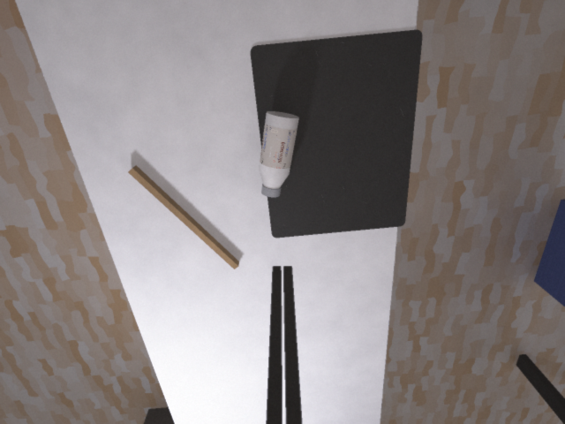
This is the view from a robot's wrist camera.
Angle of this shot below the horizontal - 64°
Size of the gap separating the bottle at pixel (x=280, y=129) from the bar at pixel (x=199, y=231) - 12.9 centimeters
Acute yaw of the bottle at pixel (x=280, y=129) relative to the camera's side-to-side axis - 81°
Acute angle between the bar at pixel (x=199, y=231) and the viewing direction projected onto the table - 35°
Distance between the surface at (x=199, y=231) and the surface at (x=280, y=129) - 22.6 centimeters
